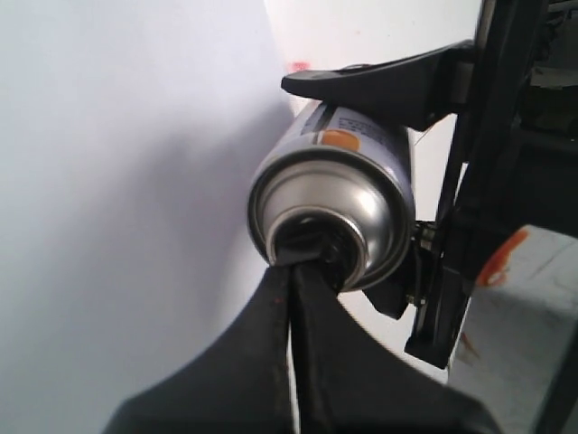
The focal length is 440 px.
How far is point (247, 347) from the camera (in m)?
0.076
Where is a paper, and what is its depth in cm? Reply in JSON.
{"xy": [143, 108], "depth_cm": 20.7}
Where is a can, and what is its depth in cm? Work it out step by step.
Pixel: (338, 169)
Opposite edges: (257, 170), (413, 222)
Apparent size = √((413 - 257)² + (222 - 170)²) = 164 px
Actual size ≈ 5.5 cm
Depth = focal length × actual size / apparent size = 440 × 5.5 / 164 = 14.8 cm
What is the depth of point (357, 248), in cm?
13.6
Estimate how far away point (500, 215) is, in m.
0.153
